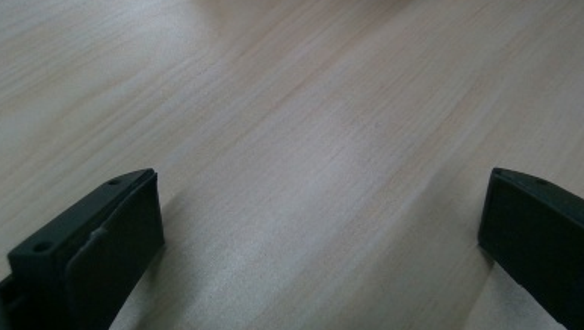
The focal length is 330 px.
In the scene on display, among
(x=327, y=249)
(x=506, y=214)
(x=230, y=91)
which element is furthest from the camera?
(x=230, y=91)

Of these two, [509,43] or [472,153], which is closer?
[472,153]

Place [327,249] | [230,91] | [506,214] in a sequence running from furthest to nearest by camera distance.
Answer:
1. [230,91]
2. [327,249]
3. [506,214]

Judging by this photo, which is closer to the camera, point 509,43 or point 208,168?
point 208,168

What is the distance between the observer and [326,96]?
0.121 metres

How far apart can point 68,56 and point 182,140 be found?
6.3cm

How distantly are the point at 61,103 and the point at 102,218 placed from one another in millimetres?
79

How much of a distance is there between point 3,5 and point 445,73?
188 mm

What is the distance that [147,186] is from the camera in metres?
0.077

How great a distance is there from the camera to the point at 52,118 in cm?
11.5

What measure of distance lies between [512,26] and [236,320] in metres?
0.155

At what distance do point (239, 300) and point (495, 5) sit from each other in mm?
158

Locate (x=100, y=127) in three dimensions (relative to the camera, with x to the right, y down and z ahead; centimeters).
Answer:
(-6.7, -1.3, 11.4)

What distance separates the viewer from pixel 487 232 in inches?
3.42

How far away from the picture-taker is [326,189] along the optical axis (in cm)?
10.6

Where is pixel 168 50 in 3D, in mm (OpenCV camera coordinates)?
(-49, -46, 130)

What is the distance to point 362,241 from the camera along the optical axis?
0.324 feet

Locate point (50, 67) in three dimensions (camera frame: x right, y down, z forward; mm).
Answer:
(-94, -38, 125)

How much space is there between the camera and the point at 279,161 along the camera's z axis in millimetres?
110

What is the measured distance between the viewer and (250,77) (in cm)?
12.4

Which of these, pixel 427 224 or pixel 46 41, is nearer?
pixel 427 224

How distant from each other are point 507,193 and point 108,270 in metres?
0.087

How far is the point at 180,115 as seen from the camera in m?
0.117
